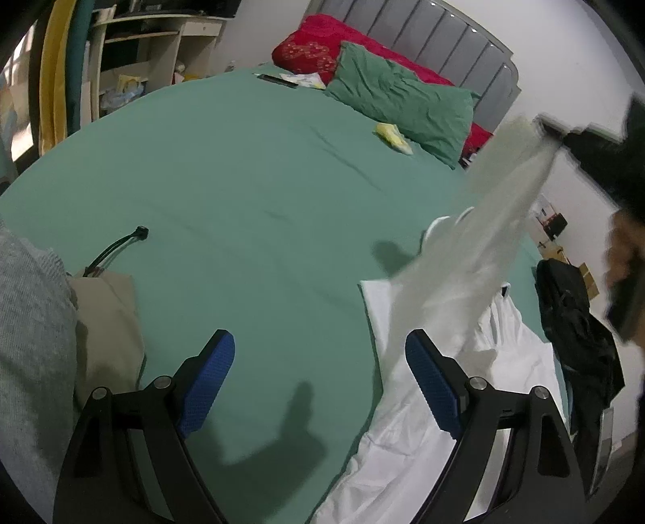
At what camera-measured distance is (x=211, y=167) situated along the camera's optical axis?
296 millimetres

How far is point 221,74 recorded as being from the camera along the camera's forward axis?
2.025ft

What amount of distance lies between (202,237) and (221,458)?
0.196 meters

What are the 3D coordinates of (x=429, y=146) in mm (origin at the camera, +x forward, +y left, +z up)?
(807, -424, 448)

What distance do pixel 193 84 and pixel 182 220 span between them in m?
0.532

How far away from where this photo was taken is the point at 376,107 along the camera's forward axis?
795mm

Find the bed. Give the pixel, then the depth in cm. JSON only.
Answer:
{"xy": [242, 181], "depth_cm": 30.0}

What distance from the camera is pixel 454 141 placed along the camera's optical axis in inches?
30.49

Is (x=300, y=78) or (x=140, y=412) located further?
(x=300, y=78)

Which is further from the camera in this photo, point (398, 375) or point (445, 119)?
point (445, 119)

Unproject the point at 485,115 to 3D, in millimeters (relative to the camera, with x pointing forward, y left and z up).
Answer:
(1160, -1114, 985)

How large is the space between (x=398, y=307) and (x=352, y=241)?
10.3 cm

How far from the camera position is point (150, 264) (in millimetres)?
186

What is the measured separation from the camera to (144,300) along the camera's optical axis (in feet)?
0.546

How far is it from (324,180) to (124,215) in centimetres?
28.5

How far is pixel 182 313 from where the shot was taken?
175mm

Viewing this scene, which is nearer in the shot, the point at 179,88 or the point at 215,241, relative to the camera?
the point at 215,241

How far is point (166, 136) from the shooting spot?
30.5 cm
